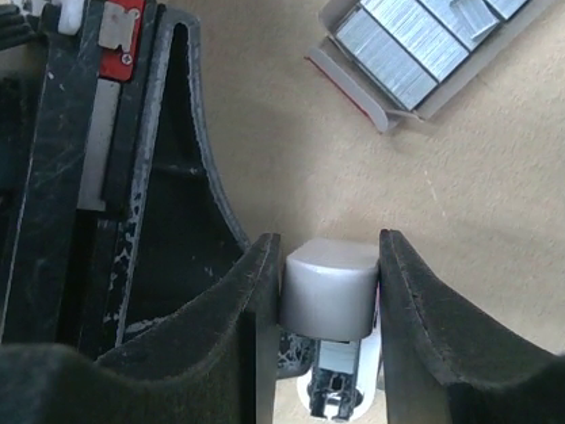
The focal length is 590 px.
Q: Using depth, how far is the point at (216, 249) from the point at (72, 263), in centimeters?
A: 4 centimeters
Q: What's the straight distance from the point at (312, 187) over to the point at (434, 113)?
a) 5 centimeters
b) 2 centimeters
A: a
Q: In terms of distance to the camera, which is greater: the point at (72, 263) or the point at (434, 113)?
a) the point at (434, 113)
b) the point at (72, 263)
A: a
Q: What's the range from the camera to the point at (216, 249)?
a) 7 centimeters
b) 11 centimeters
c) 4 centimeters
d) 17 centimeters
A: d
